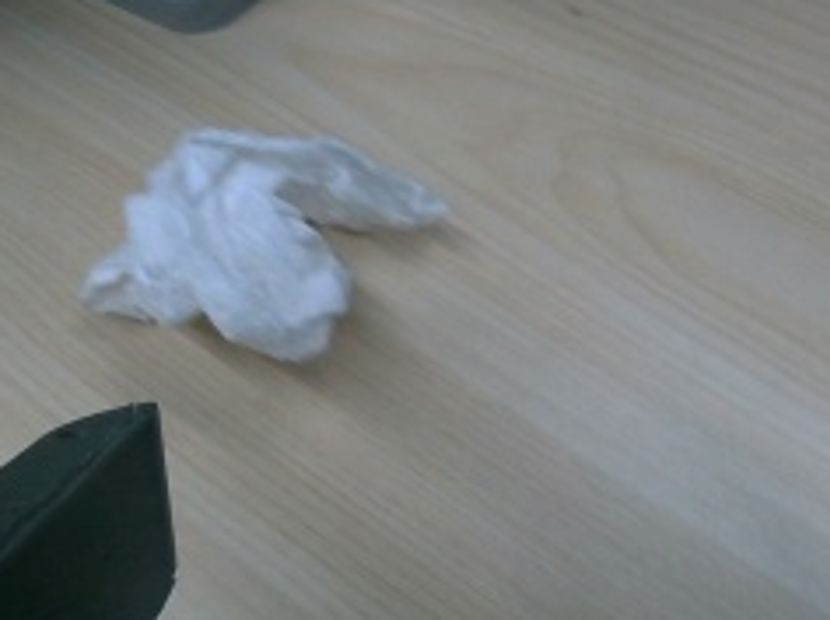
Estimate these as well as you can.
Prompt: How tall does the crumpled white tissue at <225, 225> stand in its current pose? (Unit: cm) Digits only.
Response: 2.5

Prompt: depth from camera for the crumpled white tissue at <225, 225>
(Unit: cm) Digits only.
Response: 13.9

